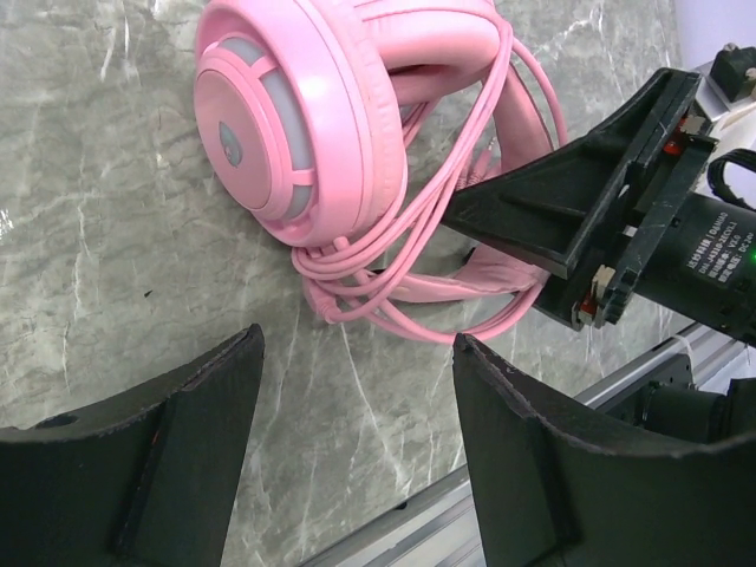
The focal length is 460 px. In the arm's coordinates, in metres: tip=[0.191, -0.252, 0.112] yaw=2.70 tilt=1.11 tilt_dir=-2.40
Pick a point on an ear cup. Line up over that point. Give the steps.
Ear cup: at (298, 109)
Going straight down, the gripper lands at: (243, 335)
Error right in the image ≈ -0.019 m (as if seen from straight overhead; perspective puts the point's pixel right of the landing spot)
Error up in the image ≈ 0.077 m
Image right, in the arm's axes = (cos(yaw), sin(yaw)) = (cos(2.70), sin(2.70)) = (-0.904, 0.427)
Image up, in the arm's axes = (-sin(yaw), cos(yaw)) = (-0.427, -0.904)
Move = error right · image right + error up · image up = -0.019 · (-0.904, 0.427) + 0.077 · (-0.427, -0.904) = (-0.016, -0.078) m
Goal = tip + move = (0.191, -0.252) + (-0.016, -0.078) = (0.175, -0.330) m
Length of the move = √((-0.016)² + (-0.078)²) = 0.080 m
Already lined up (within 0.02 m)? 0.080 ≥ 0.02, so no
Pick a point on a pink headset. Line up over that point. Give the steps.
Pink headset: at (302, 83)
Going straight down, the gripper lands at: (243, 335)
Error right in the image ≈ -0.020 m (as if seen from straight overhead; perspective puts the point's pixel right of the landing spot)
Error up in the image ≈ 0.082 m
Image right, in the arm's axes = (cos(yaw), sin(yaw)) = (cos(2.70), sin(2.70)) = (-0.904, 0.427)
Image up, in the arm's axes = (-sin(yaw), cos(yaw)) = (-0.427, -0.904)
Move = error right · image right + error up · image up = -0.020 · (-0.904, 0.427) + 0.082 · (-0.427, -0.904) = (-0.017, -0.083) m
Goal = tip + move = (0.191, -0.252) + (-0.017, -0.083) = (0.174, -0.335) m
Length of the move = √((-0.017)² + (-0.083)²) = 0.085 m
Already lined up (within 0.02 m)? 0.085 ≥ 0.02, so no
